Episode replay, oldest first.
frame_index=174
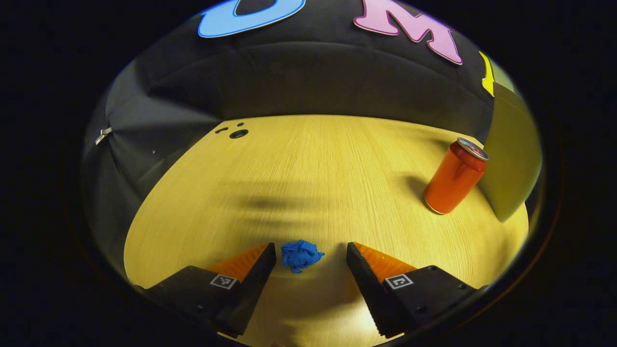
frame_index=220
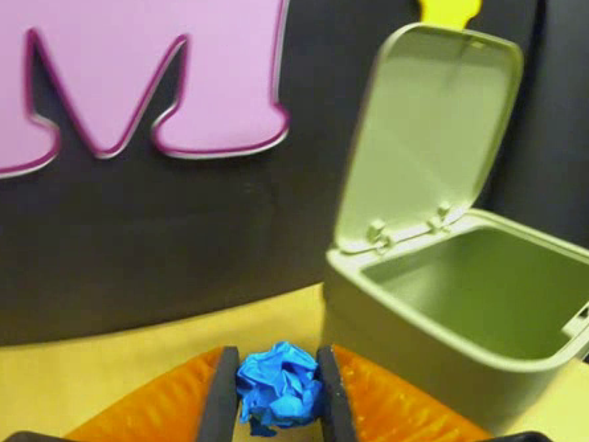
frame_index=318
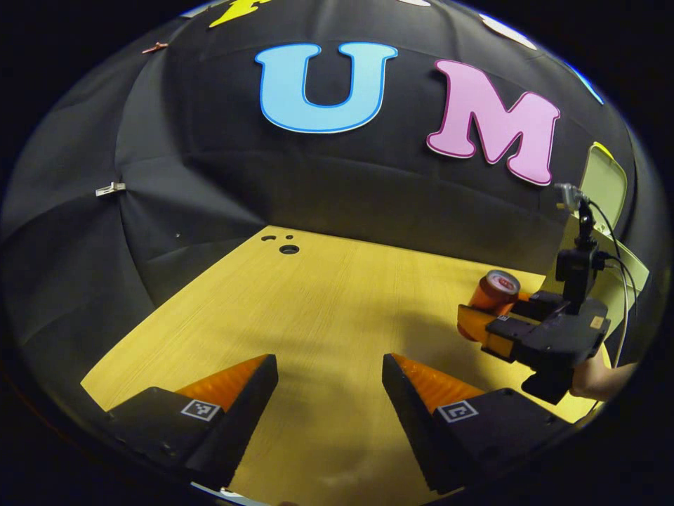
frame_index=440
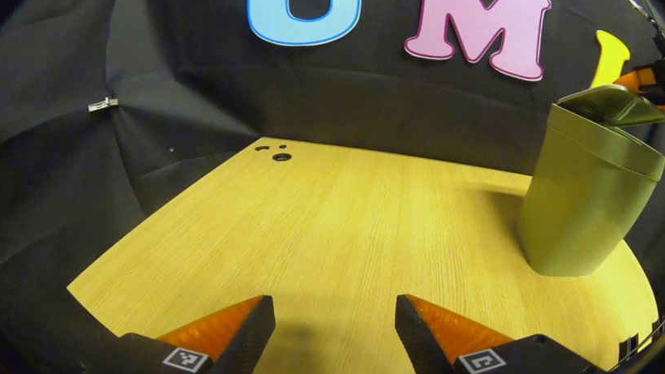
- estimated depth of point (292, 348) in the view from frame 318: 31.5 centimetres
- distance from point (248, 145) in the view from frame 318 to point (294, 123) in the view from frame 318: 14.3 centimetres
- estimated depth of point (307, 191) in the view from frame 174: 21.9 centimetres
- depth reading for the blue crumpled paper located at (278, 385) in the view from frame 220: 12.4 centimetres
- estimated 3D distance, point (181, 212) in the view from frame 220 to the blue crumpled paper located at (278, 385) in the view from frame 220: 36.2 centimetres
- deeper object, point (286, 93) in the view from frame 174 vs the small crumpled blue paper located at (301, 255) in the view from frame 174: point (286, 93) in the view from frame 174
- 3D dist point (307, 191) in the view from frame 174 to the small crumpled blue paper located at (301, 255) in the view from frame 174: 10.9 centimetres
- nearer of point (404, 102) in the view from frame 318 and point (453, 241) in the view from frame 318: point (404, 102) in the view from frame 318
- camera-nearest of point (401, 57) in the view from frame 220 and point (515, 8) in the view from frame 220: point (401, 57) in the view from frame 220
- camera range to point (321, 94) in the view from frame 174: 35.2 centimetres
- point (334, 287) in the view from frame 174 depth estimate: 11.7 centimetres
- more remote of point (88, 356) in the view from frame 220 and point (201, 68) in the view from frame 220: point (88, 356) in the view from frame 220
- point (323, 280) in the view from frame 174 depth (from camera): 12.4 centimetres
